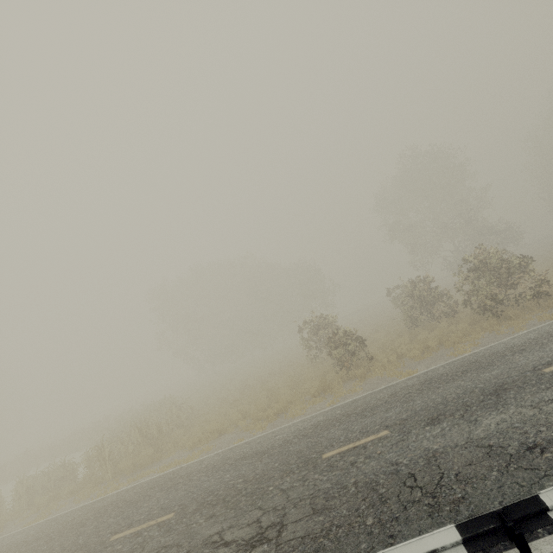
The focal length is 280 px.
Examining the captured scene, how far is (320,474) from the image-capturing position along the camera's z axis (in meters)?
6.25

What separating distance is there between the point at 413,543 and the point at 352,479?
9.00 feet

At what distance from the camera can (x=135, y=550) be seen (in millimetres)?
6207

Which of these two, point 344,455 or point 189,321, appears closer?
point 344,455

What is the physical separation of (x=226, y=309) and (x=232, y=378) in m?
21.5

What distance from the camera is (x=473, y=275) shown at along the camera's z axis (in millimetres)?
14188

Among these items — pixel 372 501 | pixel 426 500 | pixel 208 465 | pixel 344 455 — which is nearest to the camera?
pixel 426 500

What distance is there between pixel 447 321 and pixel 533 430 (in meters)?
11.8

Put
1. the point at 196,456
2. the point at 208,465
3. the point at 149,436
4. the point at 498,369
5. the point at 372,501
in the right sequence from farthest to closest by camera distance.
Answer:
the point at 149,436, the point at 196,456, the point at 208,465, the point at 498,369, the point at 372,501

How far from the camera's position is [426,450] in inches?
222

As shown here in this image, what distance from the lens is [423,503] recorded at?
176 inches

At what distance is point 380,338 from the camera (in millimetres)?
20062

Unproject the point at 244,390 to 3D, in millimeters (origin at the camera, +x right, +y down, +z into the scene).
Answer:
(-2406, 8668, 21094)

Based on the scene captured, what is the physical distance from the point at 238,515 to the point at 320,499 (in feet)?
6.27

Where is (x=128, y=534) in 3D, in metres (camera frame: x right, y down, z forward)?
(-3.75, 6.52, 6.99)

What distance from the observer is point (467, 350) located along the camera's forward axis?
11.2 meters

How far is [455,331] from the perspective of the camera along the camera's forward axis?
47.3ft

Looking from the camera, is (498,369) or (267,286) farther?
(267,286)

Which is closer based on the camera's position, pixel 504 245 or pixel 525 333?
pixel 525 333

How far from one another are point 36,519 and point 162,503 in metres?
7.74
